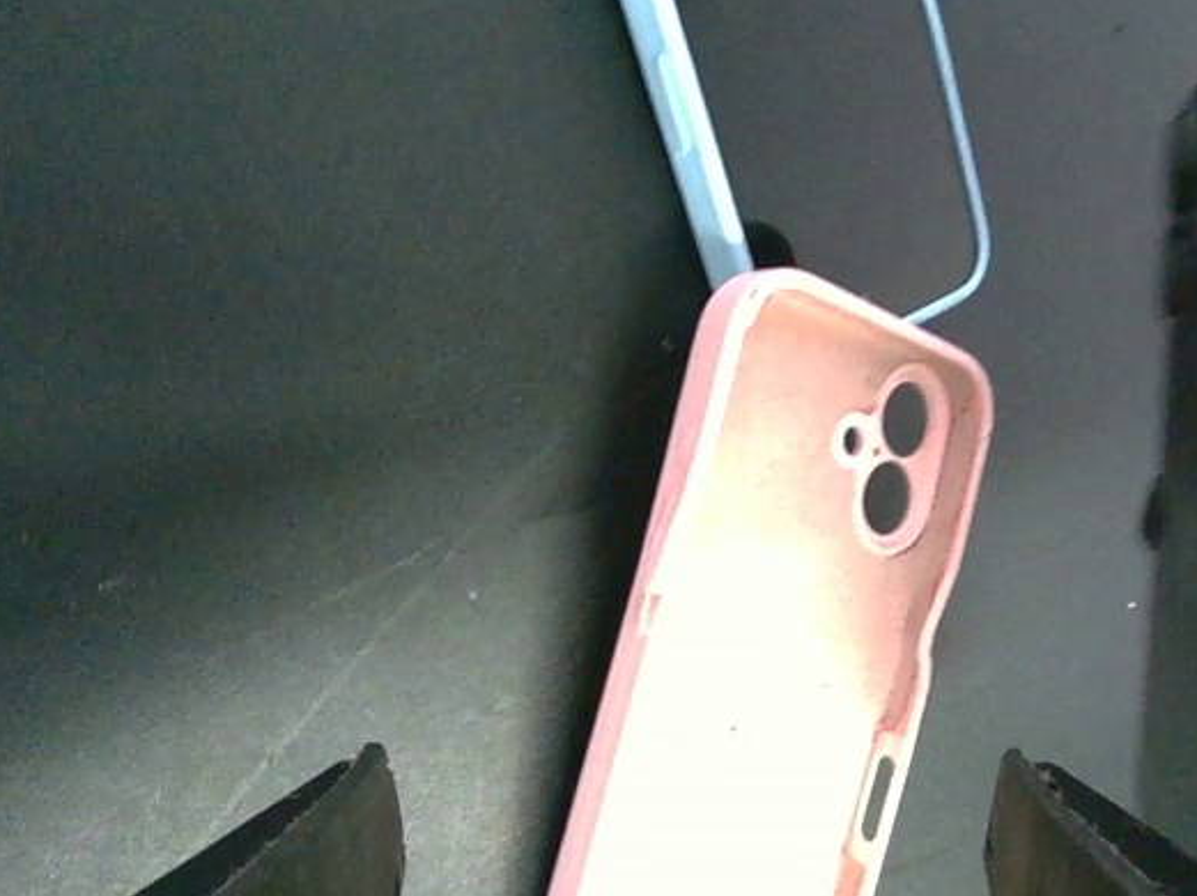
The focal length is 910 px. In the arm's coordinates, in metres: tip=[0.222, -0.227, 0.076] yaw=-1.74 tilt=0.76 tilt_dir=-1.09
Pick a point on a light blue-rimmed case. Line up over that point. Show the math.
Light blue-rimmed case: pixel (956, 171)
Going straight down, the gripper lands at: (448, 690)
Offset right in the picture ≈ 0.126 m
Offset up in the picture ≈ 0.112 m
Picture right, in the arm's axes = (cos(yaw), sin(yaw)) = (cos(-1.74), sin(-1.74)) = (-0.168, -0.986)
Picture up, in the arm's axes = (-sin(yaw), cos(yaw)) = (0.986, -0.168)
Move = offset right × picture right + offset up × picture up = 0.126 × (-0.168, -0.986) + 0.112 × (0.986, -0.168) = (0.089, -0.143) m
Goal = tip + move = (0.222, -0.227) + (0.089, -0.143) = (0.311, -0.370) m
Length of the move = √(0.089² + (-0.143)²) = 0.168 m
Lined up before moving (within 0.02 m)? 0.168 ≥ 0.02, so no
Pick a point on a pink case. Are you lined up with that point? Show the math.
Pink case: pixel (780, 697)
Going straight down, the gripper lands at: (448, 690)
Offset right in the picture ≈ 0.066 m
Offset up in the picture ≈ -0.008 m
Picture right, in the arm's axes = (cos(yaw), sin(yaw)) = (cos(-1.74), sin(-1.74)) = (-0.168, -0.986)
Picture up, in the arm's axes = (-sin(yaw), cos(yaw)) = (0.986, -0.168)
Move = offset right × picture right + offset up × picture up = 0.066 × (-0.168, -0.986) + (-0.008) × (0.986, -0.168) = (-0.019, -0.064) m
Goal = tip + move = (0.222, -0.227) + (-0.019, -0.064) = (0.203, -0.291) m
Length of the move = √((-0.019)² + (-0.064)²) = 0.067 m
Lined up (within 0.02 m)? 0.067 ≥ 0.02, so no
